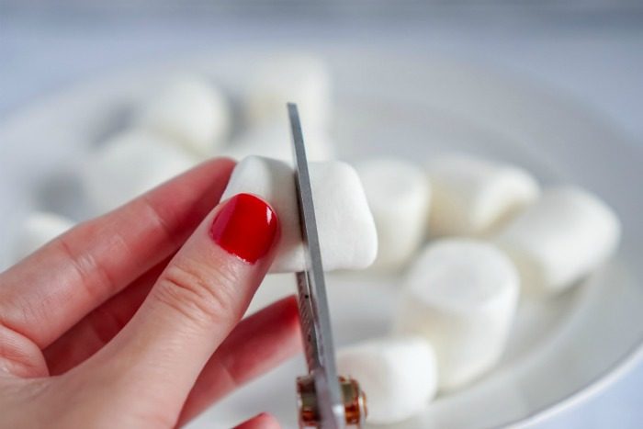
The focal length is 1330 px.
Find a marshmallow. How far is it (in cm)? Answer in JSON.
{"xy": [330, 211], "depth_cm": 30.1}
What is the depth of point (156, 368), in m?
0.271
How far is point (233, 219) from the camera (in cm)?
28.4
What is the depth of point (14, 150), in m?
0.448
